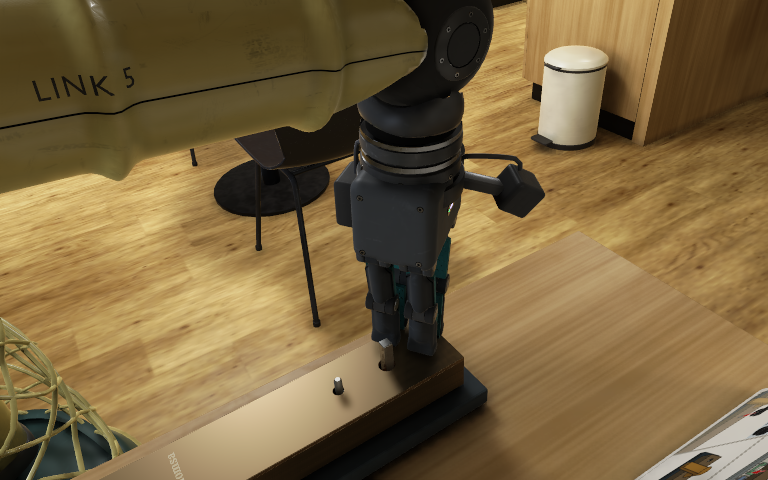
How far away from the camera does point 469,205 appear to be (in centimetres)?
216.4

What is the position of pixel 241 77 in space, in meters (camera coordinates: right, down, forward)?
(-0.057, -0.065, 0.230)

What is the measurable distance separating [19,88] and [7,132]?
0.050 ft

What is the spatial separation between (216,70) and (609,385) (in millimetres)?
403

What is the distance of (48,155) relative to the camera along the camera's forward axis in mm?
204

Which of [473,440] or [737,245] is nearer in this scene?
[473,440]

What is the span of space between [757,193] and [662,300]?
189.8cm

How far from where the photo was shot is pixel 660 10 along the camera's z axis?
2.14 metres

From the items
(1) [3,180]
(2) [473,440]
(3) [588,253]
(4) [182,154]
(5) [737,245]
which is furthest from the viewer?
(4) [182,154]

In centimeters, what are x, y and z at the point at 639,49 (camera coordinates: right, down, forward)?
(101.1, -75.4, 227.8)

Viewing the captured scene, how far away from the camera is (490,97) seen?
2.96 meters

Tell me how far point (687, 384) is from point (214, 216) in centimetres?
199.1

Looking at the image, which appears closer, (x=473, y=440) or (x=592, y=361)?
(x=473, y=440)

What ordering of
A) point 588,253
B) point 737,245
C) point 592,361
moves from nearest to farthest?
point 592,361 < point 588,253 < point 737,245

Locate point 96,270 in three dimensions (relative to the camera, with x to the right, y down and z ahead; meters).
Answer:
(-1.001, 0.106, 2.004)

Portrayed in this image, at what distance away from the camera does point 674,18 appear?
213.4 centimetres

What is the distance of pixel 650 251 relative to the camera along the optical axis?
1869 millimetres

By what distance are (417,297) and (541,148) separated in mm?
2230

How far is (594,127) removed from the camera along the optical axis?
2424mm

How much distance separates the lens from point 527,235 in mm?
1987

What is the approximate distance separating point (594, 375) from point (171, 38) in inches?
16.53

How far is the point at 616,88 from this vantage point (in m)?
2.44

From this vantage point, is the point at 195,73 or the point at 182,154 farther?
the point at 182,154
